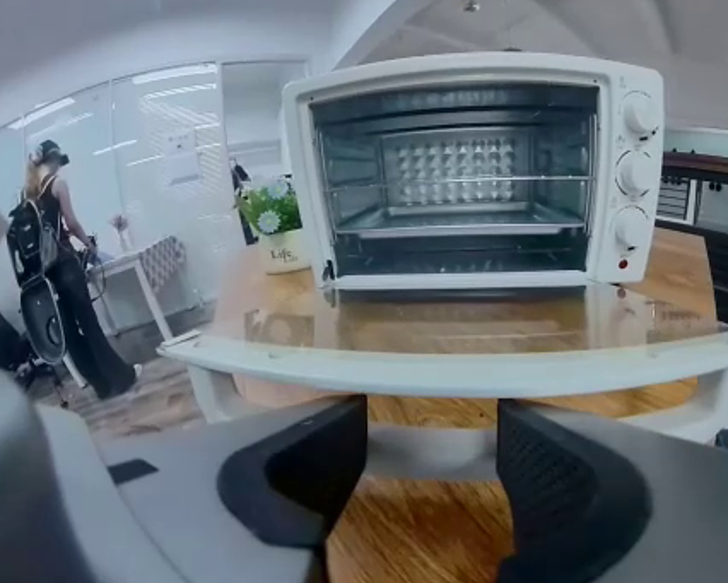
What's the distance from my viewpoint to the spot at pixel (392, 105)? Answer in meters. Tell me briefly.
0.262 m or so.
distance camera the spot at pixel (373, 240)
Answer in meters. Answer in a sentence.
I'd say 0.321 m.
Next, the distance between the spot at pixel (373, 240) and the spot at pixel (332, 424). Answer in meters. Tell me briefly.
Looks like 0.261 m.
